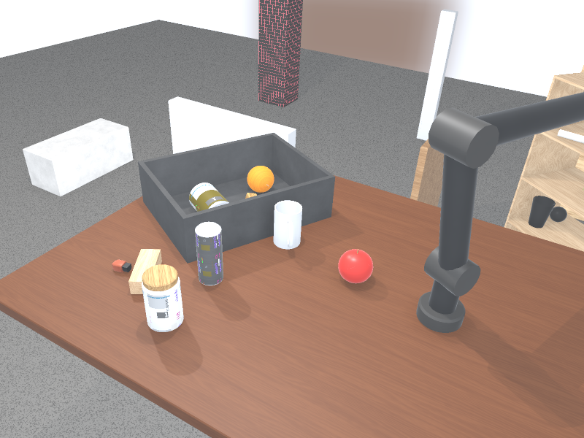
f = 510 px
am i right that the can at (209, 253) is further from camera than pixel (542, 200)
no
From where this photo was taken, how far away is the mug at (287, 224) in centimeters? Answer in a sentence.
It's 116.2cm away.
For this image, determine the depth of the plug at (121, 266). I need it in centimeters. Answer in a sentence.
Its depth is about 109.4cm.
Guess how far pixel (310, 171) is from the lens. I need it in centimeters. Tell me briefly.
Approximately 133.2cm.
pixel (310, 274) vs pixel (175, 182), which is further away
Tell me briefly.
Farther: pixel (175, 182)
